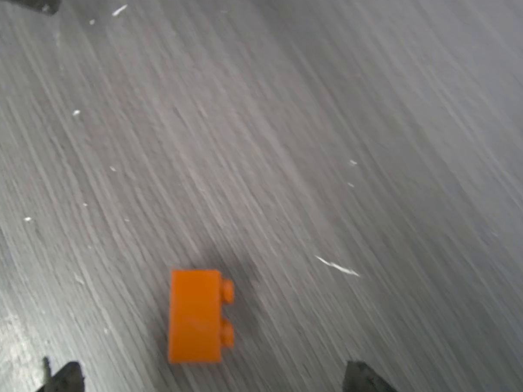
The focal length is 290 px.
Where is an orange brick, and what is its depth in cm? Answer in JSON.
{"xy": [195, 316], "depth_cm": 10.7}
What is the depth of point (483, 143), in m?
0.174
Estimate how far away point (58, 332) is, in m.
0.132
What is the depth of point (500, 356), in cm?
14.5
